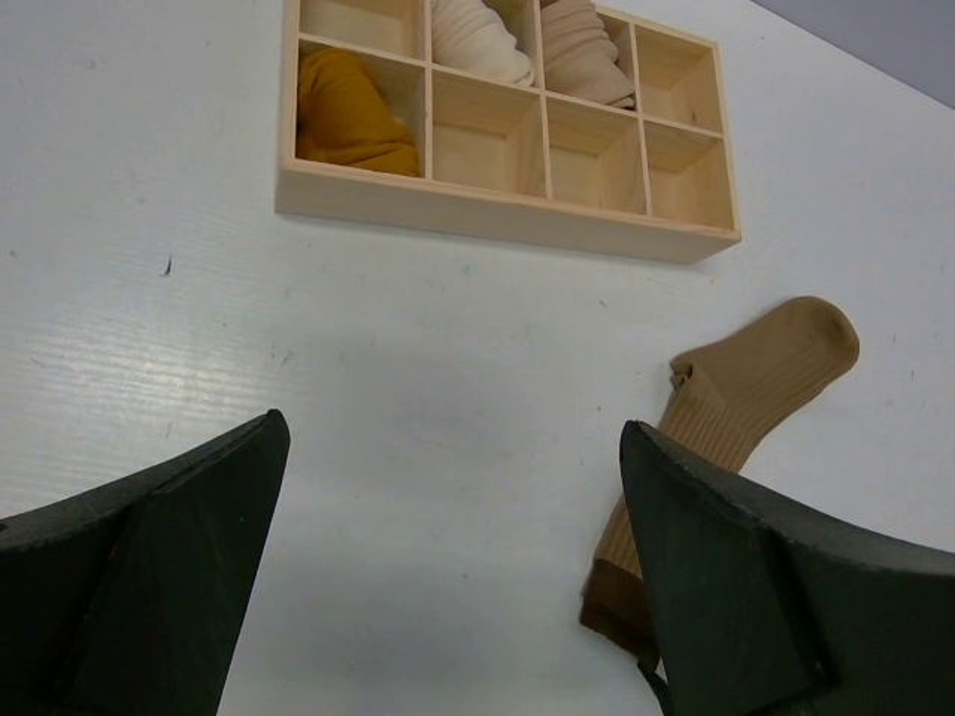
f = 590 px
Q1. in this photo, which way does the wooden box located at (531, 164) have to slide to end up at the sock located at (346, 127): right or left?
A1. left

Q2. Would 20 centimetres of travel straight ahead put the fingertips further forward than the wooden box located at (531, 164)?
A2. No

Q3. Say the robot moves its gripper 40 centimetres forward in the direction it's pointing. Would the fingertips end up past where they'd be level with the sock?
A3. Yes

